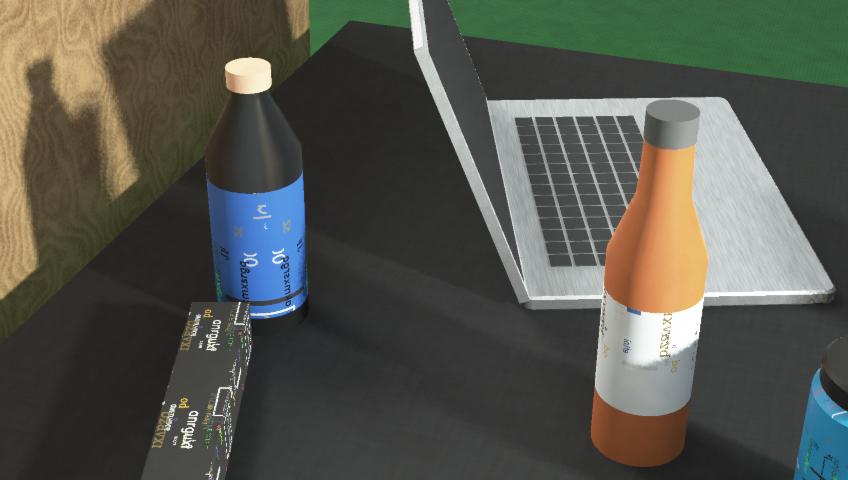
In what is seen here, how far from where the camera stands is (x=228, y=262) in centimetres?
94.1

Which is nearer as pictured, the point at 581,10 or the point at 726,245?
the point at 726,245

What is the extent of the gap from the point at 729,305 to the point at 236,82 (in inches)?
15.70

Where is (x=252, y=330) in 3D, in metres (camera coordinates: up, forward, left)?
(-0.065, 0.964, 0.123)

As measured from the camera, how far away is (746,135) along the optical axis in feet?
4.02

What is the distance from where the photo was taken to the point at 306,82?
1351mm

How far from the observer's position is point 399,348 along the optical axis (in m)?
0.95

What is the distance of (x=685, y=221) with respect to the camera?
2.531ft

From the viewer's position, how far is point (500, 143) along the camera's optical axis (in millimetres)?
1208

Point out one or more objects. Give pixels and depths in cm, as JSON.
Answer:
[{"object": "laptop", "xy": [587, 181], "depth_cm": 114.4}]

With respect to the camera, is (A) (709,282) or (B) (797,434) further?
(A) (709,282)

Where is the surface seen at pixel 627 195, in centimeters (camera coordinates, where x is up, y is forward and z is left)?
(3.7, 112.3, -16.9)

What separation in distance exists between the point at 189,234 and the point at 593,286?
1.080 feet

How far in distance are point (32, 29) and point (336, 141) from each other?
0.31m

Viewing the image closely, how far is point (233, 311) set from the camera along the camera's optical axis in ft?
3.03

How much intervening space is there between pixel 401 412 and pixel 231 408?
0.371ft

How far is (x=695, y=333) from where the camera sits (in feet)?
2.65

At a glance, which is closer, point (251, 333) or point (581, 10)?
point (251, 333)
